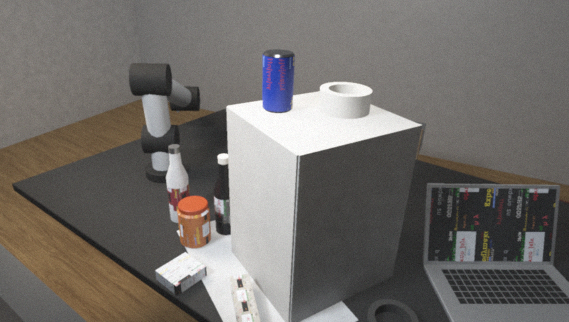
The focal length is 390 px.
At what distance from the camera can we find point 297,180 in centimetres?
67.6

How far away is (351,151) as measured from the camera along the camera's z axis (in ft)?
2.35

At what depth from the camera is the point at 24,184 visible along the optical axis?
51.62 inches

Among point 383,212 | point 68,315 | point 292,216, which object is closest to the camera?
point 68,315

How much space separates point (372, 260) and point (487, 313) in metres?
0.27

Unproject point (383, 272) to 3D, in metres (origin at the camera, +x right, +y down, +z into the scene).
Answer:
(0.238, 0.267, 0.946)

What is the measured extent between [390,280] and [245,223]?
0.38 metres

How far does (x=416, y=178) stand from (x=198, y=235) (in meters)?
0.83

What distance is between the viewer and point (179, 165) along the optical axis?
3.564ft

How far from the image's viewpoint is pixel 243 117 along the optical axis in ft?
2.64

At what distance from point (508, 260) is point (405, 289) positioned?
298mm

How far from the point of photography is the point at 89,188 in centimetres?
130.1

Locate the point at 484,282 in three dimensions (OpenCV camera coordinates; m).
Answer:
(0.480, 0.293, 0.948)

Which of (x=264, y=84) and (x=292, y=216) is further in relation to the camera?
(x=264, y=84)

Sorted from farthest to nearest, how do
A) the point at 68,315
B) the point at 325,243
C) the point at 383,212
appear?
the point at 383,212 > the point at 325,243 > the point at 68,315

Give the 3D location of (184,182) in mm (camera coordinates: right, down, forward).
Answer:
(-280, 59, 1100)

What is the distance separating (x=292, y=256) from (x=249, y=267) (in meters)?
0.24

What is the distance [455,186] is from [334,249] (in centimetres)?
39.0

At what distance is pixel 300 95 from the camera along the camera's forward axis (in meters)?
0.95

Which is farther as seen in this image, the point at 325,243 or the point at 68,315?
the point at 325,243

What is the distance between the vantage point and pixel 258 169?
79.1cm

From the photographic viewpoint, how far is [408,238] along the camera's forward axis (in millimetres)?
1116

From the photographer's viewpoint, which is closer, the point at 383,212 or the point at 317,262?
the point at 317,262
